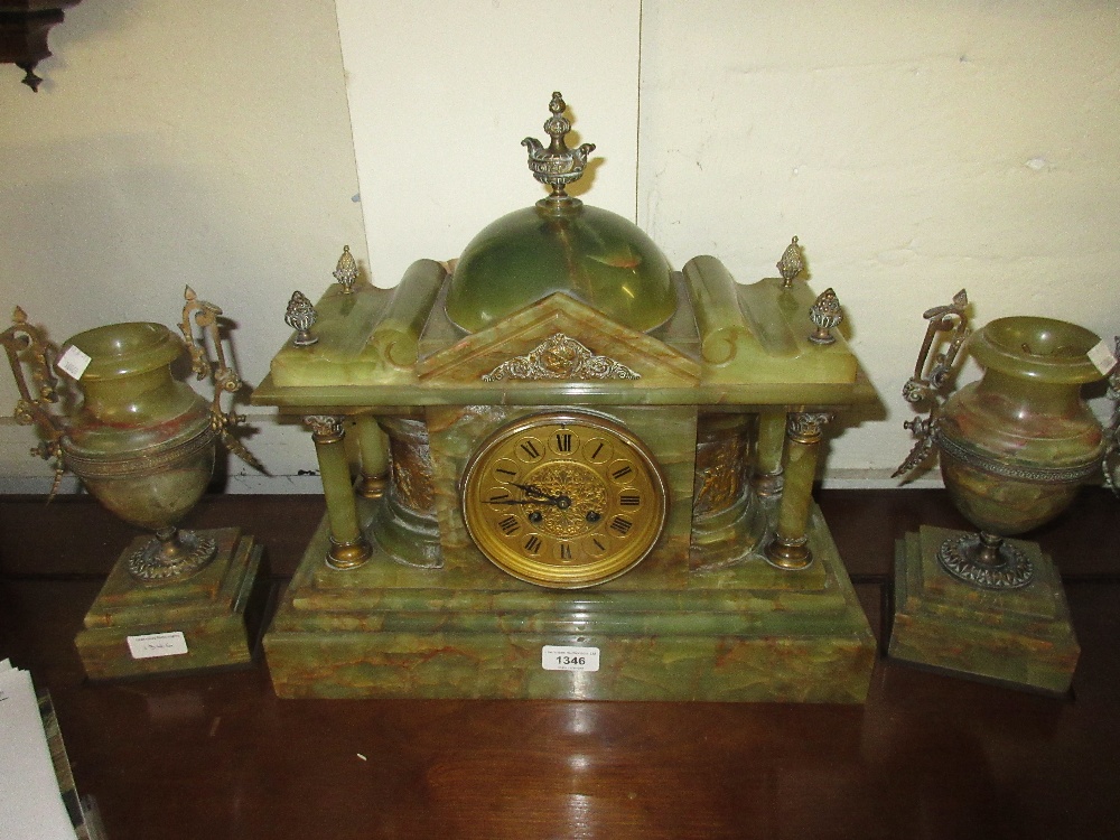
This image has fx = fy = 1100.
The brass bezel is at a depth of 74.8cm.
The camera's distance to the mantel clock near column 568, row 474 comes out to 71.4cm.
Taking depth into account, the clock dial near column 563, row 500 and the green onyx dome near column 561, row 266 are 15.2cm apart.
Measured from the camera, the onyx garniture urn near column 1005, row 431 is 74.3cm away.
